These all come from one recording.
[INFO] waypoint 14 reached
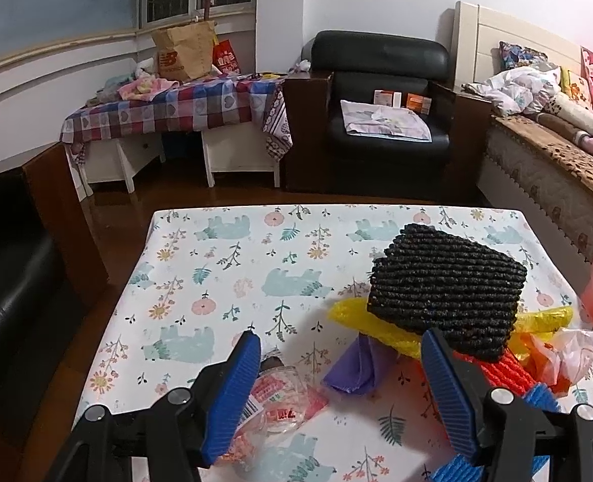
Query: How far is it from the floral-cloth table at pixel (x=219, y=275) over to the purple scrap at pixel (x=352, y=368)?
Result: 16.5 cm.
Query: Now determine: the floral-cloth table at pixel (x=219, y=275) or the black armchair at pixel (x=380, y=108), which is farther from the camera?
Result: The black armchair.
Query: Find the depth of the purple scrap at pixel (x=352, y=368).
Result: 20.3 cm.
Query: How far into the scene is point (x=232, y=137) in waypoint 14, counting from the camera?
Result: 137.9 cm.
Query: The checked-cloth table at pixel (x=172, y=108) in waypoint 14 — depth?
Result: 126.0 cm.
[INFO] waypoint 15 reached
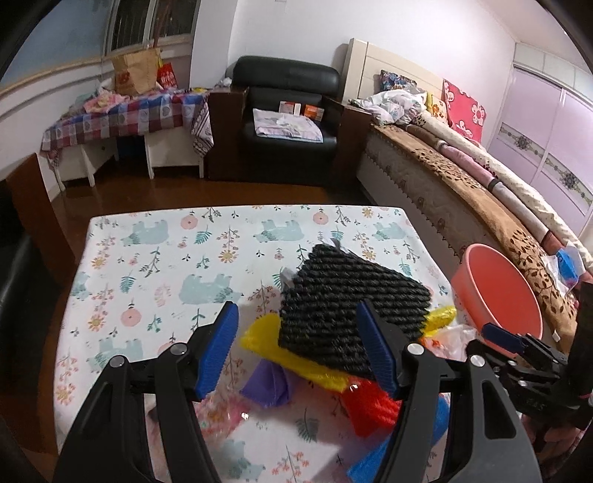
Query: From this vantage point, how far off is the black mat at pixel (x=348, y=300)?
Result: 14.0 cm.
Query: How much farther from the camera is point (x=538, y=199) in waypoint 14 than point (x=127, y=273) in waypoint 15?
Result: 61.3 cm.
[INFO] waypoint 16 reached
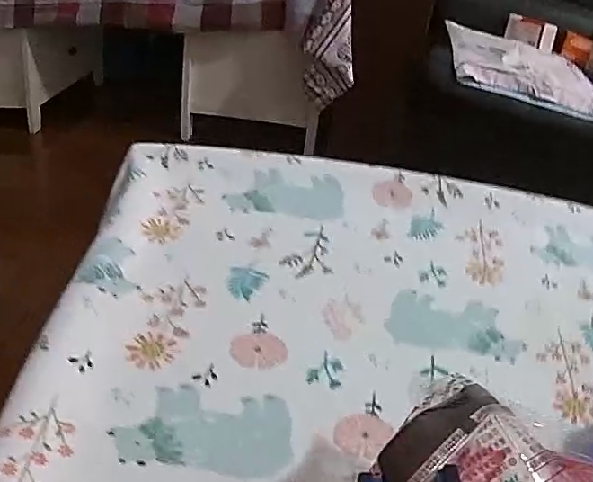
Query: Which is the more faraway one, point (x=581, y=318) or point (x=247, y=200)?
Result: Point (x=247, y=200).
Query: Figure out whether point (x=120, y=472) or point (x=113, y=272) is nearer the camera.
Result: Point (x=120, y=472).
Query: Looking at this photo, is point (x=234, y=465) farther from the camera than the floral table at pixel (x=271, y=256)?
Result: No.
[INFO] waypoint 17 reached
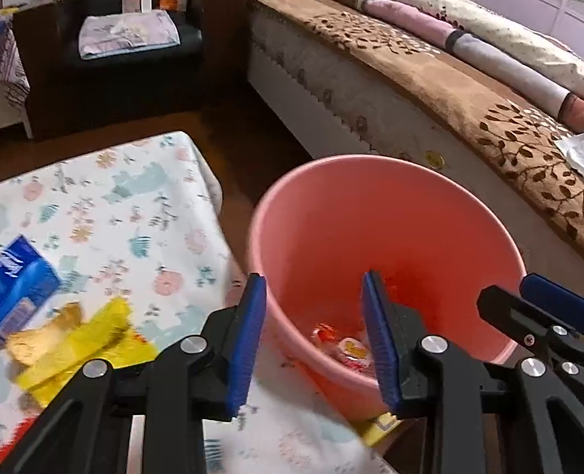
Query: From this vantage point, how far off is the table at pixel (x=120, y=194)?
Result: 28.2 cm.
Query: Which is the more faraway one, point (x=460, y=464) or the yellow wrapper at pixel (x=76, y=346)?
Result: The yellow wrapper at pixel (x=76, y=346).
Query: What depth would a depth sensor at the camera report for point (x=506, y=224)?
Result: 46.4 cm.
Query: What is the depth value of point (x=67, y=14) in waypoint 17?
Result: 84.4 cm.
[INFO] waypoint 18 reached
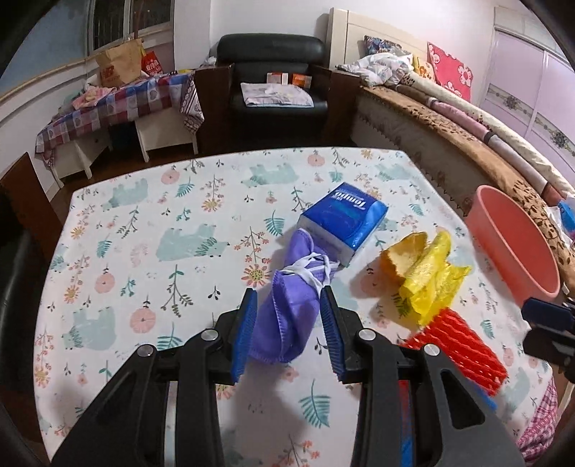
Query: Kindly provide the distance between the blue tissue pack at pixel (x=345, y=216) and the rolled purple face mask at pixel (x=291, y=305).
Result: 9.0 cm.
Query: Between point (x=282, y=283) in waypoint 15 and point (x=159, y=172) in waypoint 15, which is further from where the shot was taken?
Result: Point (x=159, y=172) in waypoint 15.
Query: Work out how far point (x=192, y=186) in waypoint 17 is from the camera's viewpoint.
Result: 29.4 cm.
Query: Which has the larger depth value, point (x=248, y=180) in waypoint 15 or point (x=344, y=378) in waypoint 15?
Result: Point (x=248, y=180) in waypoint 15.
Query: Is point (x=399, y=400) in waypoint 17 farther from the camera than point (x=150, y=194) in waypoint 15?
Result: No.
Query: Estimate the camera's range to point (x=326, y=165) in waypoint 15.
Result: 127.4 cm.
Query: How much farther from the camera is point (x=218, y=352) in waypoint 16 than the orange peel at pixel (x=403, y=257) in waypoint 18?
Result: 6.8 cm.
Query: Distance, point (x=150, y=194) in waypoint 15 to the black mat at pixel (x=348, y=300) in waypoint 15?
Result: 132.4 cm.
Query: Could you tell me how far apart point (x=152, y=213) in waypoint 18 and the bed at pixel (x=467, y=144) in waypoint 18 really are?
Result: 87.9 cm.
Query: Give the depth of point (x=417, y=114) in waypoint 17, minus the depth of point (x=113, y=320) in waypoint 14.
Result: 32.7 cm.
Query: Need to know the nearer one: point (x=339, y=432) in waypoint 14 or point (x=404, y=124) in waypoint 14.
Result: Point (x=339, y=432) in waypoint 14.
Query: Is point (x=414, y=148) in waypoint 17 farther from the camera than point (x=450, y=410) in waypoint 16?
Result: Yes.
